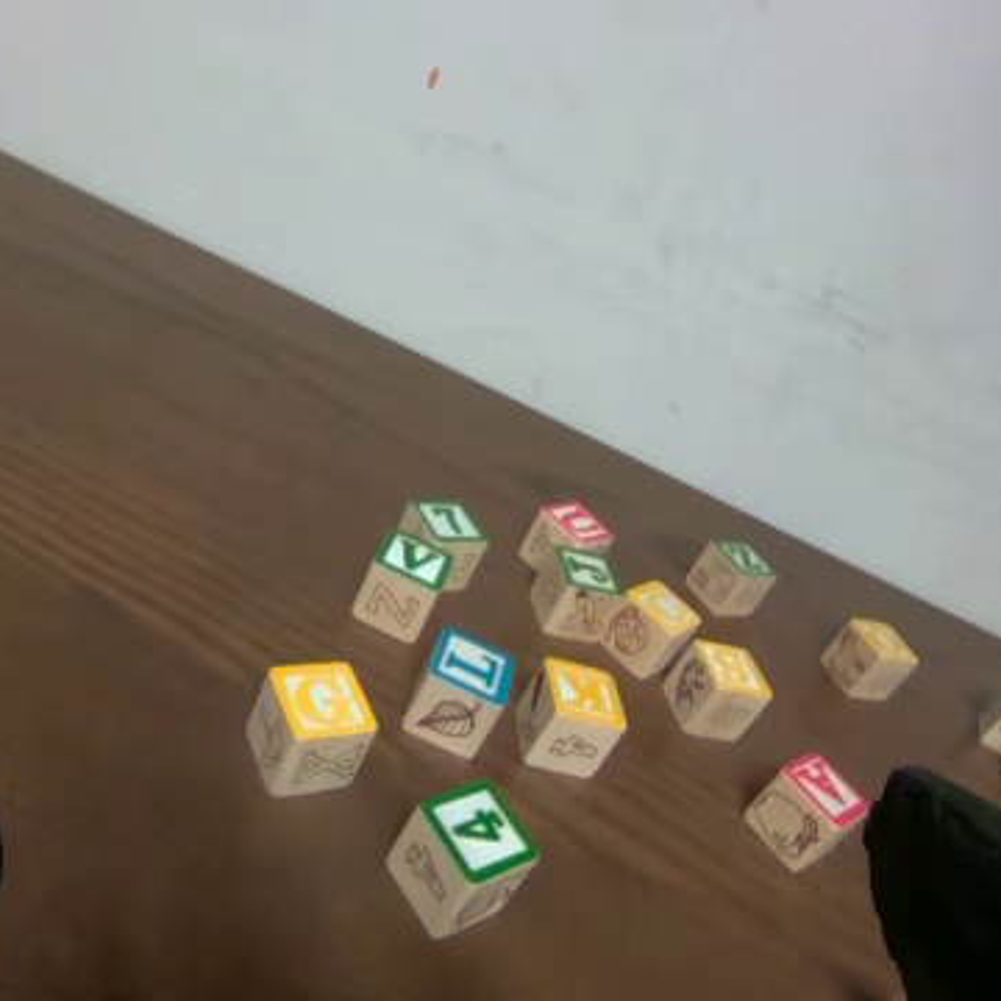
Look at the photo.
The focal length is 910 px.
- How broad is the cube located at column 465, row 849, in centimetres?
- 4.1 cm
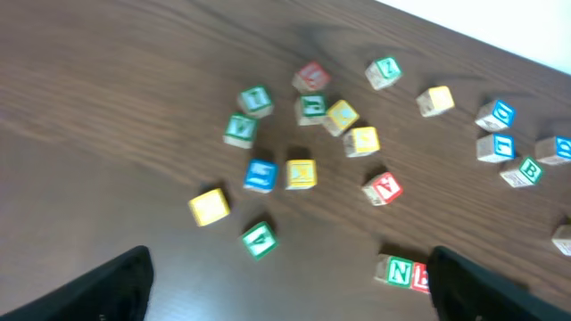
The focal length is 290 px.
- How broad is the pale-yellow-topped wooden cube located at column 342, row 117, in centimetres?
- 4.1 cm
